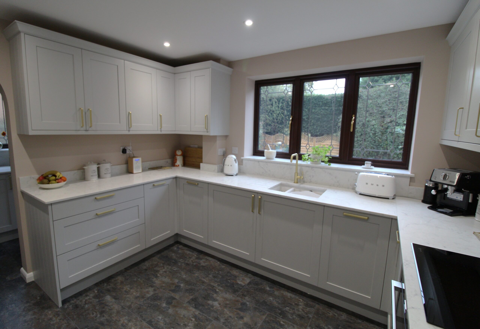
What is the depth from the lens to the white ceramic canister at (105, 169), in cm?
268.8
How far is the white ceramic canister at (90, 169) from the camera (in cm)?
255.1
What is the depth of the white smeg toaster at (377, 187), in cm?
212.5
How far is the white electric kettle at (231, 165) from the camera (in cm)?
298.8
